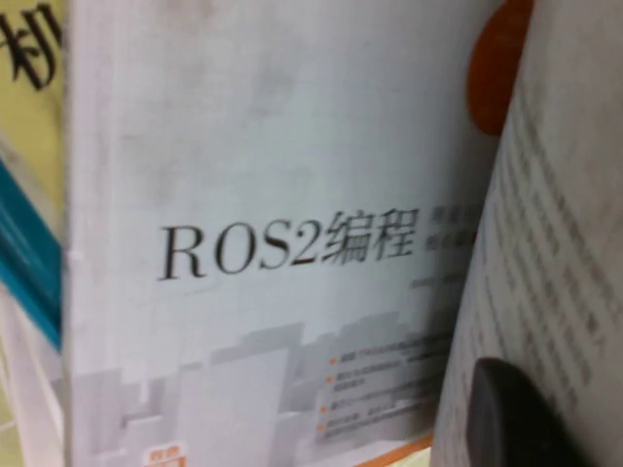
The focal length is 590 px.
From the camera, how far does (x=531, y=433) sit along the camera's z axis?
8.6 centimetres

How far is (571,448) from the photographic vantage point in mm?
82

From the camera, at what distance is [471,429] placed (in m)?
0.12
